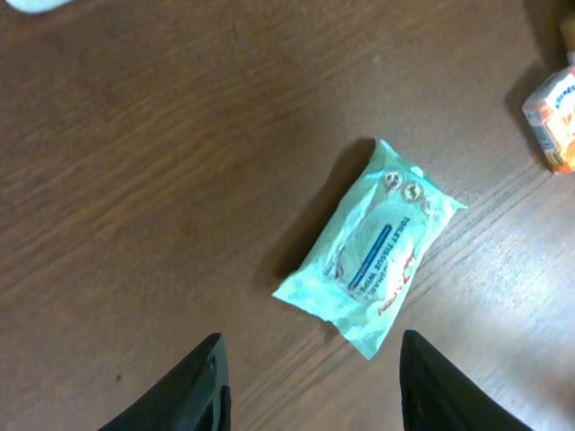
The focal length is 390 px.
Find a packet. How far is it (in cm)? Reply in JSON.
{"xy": [347, 286], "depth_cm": 25.2}
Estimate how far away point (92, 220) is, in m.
0.212
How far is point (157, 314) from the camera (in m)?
0.228
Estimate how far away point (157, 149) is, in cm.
22.3
